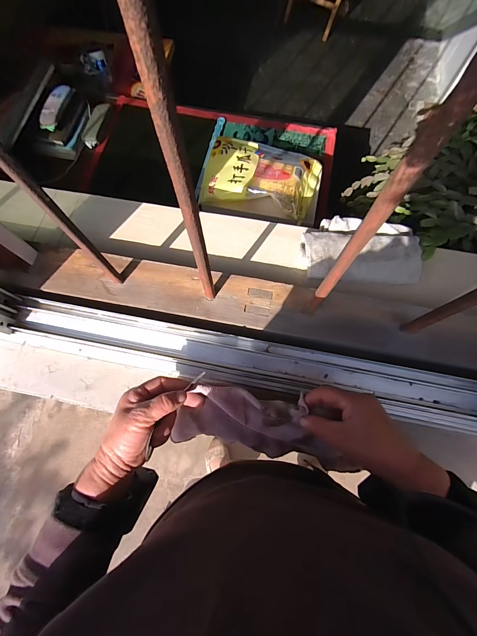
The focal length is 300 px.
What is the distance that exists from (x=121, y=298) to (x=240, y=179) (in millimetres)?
446

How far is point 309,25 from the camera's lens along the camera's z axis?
1.983m

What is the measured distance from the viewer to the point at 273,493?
0.291 m

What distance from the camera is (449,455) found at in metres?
0.438

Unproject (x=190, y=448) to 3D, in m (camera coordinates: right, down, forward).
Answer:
(-0.197, 0.535, 1.219)

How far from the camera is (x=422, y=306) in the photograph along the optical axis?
17.79 inches

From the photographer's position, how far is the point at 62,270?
47.8 centimetres

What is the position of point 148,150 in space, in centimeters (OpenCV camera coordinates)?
(-32.6, -61.0, 107.7)

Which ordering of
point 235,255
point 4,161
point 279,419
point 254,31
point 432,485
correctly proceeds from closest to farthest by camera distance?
point 4,161 → point 432,485 → point 279,419 → point 235,255 → point 254,31

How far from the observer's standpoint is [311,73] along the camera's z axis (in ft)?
6.116

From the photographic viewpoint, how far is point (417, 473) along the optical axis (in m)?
0.277

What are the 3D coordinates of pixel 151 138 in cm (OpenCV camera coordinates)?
(-31.5, -64.7, 106.7)

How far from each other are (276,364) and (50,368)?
0.366 m

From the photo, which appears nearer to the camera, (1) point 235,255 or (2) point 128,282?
(2) point 128,282

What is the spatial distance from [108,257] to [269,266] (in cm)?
27.0

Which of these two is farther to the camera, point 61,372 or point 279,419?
point 61,372

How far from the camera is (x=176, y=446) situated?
3.963 feet

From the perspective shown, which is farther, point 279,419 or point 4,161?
point 279,419

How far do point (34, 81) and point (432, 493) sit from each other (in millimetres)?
1325

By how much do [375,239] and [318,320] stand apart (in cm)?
18.1

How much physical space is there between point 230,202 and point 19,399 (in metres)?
1.203

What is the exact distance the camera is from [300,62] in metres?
1.909

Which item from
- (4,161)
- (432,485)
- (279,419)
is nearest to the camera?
(4,161)
